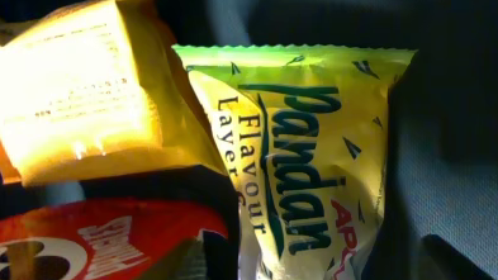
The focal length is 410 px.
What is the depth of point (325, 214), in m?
0.090
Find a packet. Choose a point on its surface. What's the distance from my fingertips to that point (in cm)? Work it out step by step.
Where the fingertips would meet: pixel (304, 268), depth ≈ 9.5 cm
Packet: pixel (71, 76), depth ≈ 10.1 cm
Ahead = object depth - fingertip depth = 10.1 - 9.5 = 0.6 cm
Right of the fingertips ≈ -5.8 cm
Down from the fingertips ≈ -4.5 cm
Distance = √(ahead² + right² + down²) = √(0.6² + (-5.8)² + (-4.5)²) = 7.4 cm
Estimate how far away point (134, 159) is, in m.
0.106
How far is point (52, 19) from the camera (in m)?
0.100
